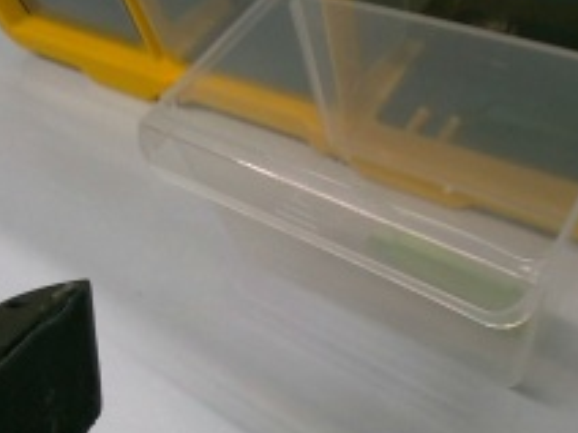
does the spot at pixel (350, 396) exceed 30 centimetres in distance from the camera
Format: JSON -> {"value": false}
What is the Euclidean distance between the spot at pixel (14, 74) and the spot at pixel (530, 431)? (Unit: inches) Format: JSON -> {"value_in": 14.5}
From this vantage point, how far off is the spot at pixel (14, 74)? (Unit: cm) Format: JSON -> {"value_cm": 39.9}
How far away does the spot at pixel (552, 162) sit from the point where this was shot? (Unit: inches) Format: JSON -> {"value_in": 7.6}
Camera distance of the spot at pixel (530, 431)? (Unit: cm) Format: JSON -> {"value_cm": 19.1}
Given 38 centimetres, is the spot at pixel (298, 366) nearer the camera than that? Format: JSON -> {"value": true}
